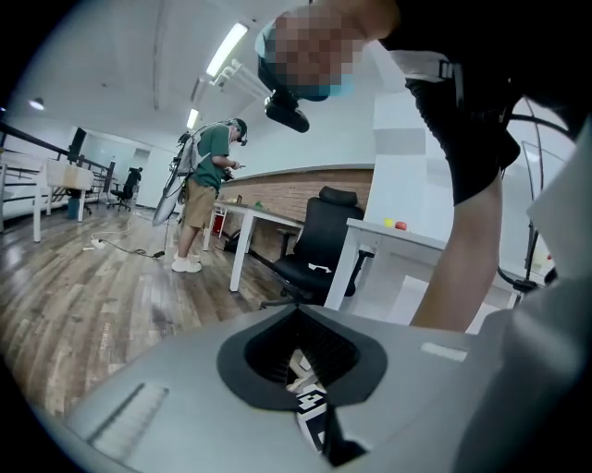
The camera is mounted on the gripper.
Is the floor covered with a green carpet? No, it looks like wood.
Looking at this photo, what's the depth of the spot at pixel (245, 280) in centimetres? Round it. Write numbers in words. One hundred forty-two centimetres
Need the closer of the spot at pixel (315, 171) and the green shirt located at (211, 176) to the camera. The green shirt located at (211, 176)
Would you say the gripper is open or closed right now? I can't tell for sure whether the gripper is open or closed from this view.
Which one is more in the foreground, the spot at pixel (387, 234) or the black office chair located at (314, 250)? The spot at pixel (387, 234)
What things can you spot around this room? I can see people, office chairs, white tables, ceiling lights, a cable on the floor and small red and yellow objects on a table.
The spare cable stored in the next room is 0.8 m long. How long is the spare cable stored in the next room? 0.8 m
